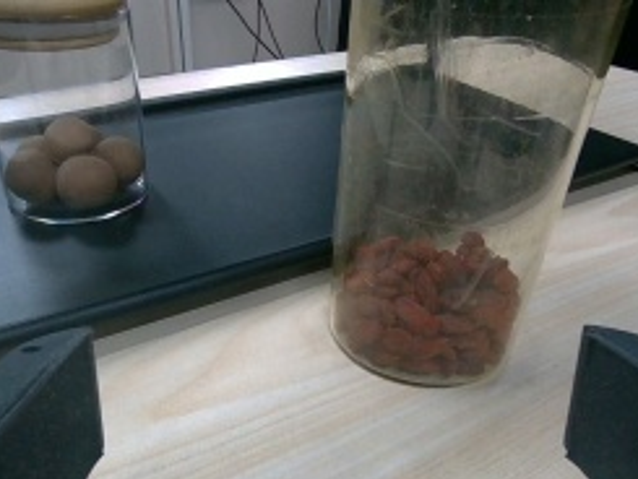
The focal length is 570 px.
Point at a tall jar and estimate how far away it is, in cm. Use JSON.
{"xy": [475, 71], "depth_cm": 12.7}
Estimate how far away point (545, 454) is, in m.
0.160
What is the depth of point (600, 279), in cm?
23.2
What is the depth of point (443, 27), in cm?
12.5
